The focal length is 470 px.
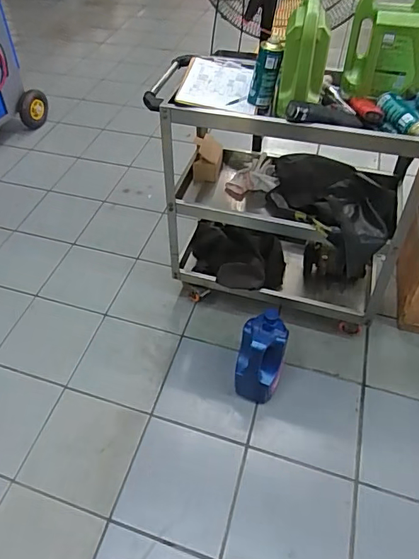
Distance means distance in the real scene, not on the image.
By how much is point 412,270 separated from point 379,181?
31.1 cm

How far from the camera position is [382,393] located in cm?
162.7

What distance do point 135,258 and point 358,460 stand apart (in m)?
1.10

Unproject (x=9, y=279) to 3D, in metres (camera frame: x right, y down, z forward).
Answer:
(-0.849, 0.001, 1.941)

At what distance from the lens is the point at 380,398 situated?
5.306ft

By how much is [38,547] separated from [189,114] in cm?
122.4

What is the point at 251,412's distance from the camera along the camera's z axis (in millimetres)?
1557

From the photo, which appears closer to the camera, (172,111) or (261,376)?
(172,111)

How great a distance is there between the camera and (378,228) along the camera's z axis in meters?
1.42

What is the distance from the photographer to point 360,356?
5.564ft

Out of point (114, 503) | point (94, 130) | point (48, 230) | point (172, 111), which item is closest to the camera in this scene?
point (172, 111)

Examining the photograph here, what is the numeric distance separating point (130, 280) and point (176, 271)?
0.30 meters

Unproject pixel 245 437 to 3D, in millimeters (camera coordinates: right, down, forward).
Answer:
(107, 482, 1509)

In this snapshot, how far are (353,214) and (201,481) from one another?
36.21 inches

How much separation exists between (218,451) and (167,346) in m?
0.41

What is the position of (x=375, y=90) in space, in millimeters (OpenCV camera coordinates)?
(458, -524, 1284)

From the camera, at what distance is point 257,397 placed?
1.52 meters

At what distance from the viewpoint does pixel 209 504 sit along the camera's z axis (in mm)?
1392

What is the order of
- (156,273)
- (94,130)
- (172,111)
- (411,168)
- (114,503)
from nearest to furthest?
(172,111), (114,503), (411,168), (156,273), (94,130)

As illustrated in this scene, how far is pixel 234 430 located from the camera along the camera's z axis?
1.52 m

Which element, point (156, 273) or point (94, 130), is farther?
point (94, 130)

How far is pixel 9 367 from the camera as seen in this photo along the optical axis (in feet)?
5.42

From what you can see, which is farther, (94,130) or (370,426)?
(94,130)
